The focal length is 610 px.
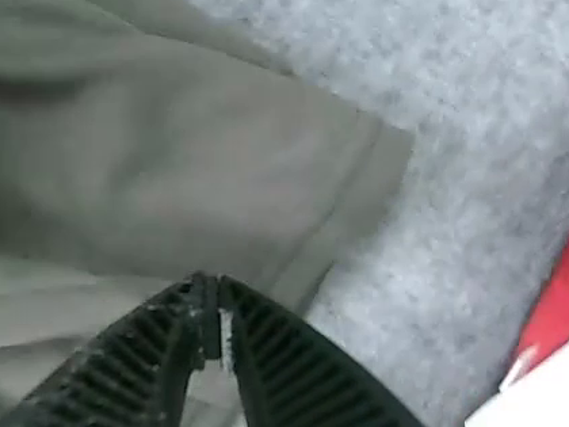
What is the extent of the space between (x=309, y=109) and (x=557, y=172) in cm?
8.6

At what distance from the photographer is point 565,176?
20.9 centimetres

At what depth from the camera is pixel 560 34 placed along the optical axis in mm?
194

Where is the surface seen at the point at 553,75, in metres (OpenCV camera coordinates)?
(0.085, -0.044, 0.198)

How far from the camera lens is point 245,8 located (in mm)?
181

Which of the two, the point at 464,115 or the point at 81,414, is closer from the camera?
the point at 81,414

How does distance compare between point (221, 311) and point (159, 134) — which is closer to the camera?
point (221, 311)

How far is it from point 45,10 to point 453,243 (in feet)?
0.485

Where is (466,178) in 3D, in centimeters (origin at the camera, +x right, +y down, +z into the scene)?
(6.0, -1.2, 20.6)

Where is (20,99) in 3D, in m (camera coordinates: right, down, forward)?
(-0.076, -0.033, 0.175)

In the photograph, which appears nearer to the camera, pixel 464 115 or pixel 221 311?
pixel 221 311

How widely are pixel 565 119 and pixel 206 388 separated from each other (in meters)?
0.151

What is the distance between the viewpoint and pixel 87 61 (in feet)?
0.574

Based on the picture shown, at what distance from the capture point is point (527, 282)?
0.221 meters

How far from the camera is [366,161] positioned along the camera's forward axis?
200 mm

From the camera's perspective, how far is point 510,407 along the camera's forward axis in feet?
0.670

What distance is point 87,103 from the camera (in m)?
0.178

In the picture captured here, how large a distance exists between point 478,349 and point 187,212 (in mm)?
117

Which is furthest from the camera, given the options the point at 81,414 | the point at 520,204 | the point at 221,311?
the point at 520,204

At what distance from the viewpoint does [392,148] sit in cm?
20.0

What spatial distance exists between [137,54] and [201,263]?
69 mm

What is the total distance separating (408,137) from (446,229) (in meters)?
0.035

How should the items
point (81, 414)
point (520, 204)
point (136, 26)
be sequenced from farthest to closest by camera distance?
point (520, 204) → point (136, 26) → point (81, 414)
